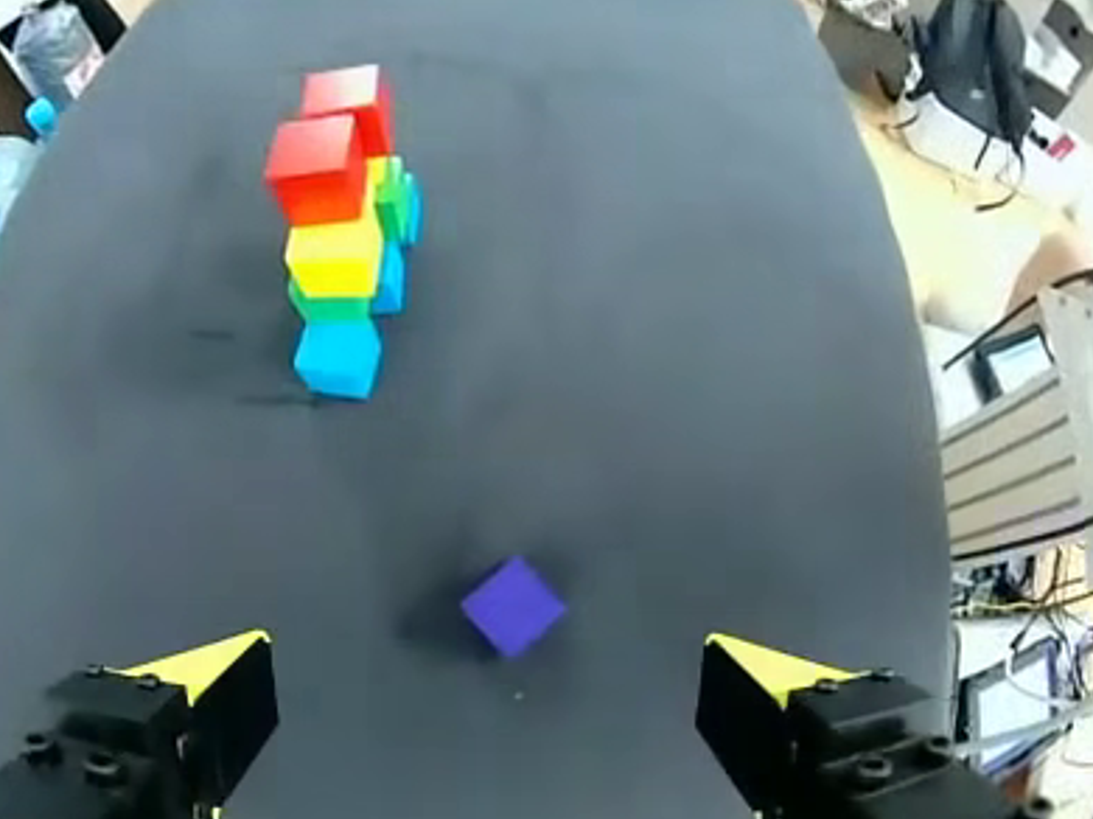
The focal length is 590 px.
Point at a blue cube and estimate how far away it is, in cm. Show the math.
Pixel: (340, 352)
Edges: (337, 323), (337, 396)
Size in the image = 396 - 323 = 73 px
Real size ~ 3.4 cm
Depth = focal length * real size / size in the image = 590 * 3.4 / 73 = 27.5 cm
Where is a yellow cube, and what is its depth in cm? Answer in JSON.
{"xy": [334, 259], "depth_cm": 21.2}
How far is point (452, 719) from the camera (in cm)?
23.6
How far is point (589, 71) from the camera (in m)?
0.363
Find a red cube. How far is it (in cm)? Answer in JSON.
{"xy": [334, 91], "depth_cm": 20.1}
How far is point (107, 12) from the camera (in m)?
1.374
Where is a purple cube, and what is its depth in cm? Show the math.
Pixel: (508, 610)
Edges: (483, 635), (541, 582)
Size in the image = sqrt((541 - 483)**2 + (635 - 582)**2) = 79 px
Real size ~ 3.1 cm
Depth = focal length * real size / size in the image = 590 * 3.1 / 79 = 23.2 cm
